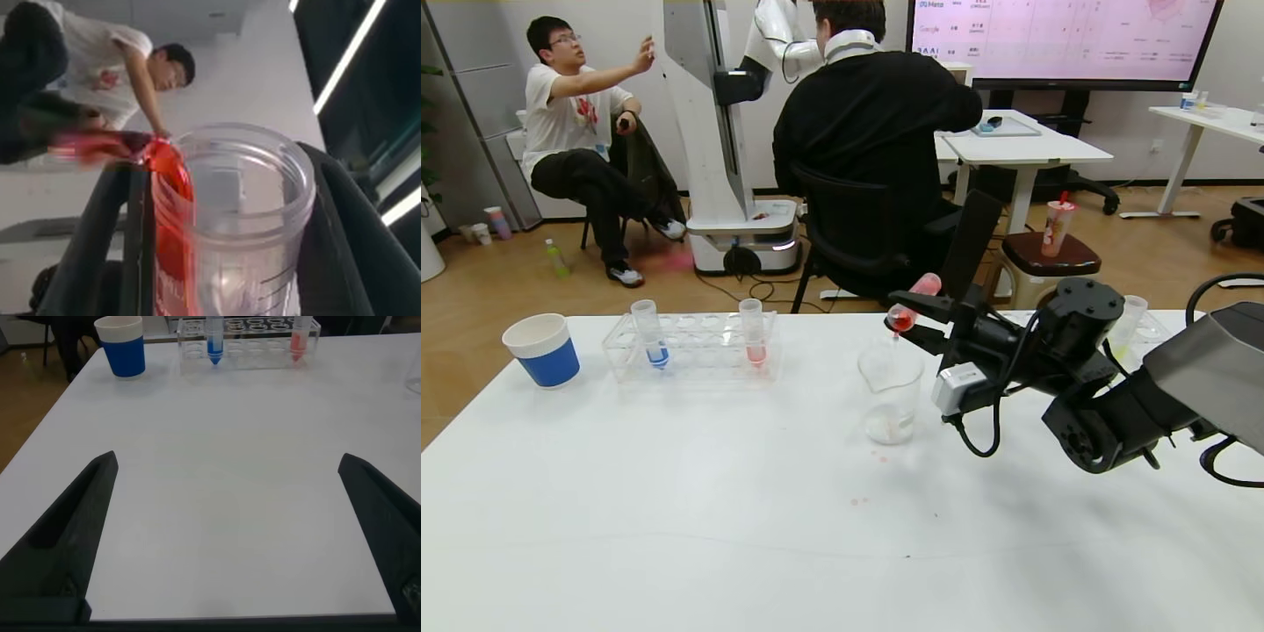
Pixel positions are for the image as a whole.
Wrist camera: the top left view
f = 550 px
> Depth reading at the spot at (221, 103)? Measure in cm. Say it as you would aloud.
three hundred fifty-six centimetres
> Is the spot at (165, 75) or is the spot at (411, 212) the farther one from the camera?
the spot at (411, 212)
> the camera and the spot at (226, 111) less than 220 centimetres apart? True or false?
false
> Which is nearer to the camera, would you say: the spot at (248, 46) or the spot at (60, 22)?
the spot at (60, 22)
> The spot at (138, 12) — depth? Measure in cm. Say it as you would aloud.
three hundred thirty-eight centimetres
> Estimate the true distance between the spot at (165, 75) and the spot at (411, 212). Measure in cm. Say it as you would aloud.
three hundred forty-five centimetres
> How far is the spot at (221, 103) from the spot at (60, 22)? Measure in cm. Say it as you would aloud.
one hundred thirty-nine centimetres
